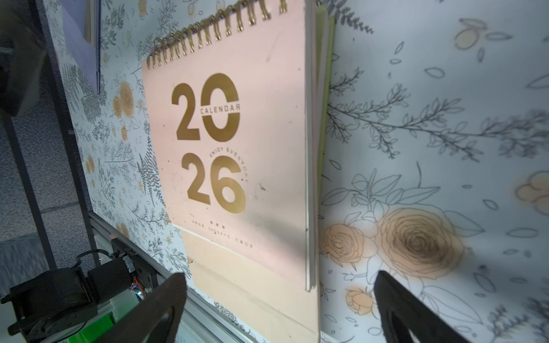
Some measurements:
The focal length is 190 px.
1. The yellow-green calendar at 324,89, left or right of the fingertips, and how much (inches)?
Right: 1.1 inches
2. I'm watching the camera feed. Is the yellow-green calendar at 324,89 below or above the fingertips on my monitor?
Above
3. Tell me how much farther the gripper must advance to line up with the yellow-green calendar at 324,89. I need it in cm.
6.1 centimeters
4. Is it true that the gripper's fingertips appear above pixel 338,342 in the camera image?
Yes
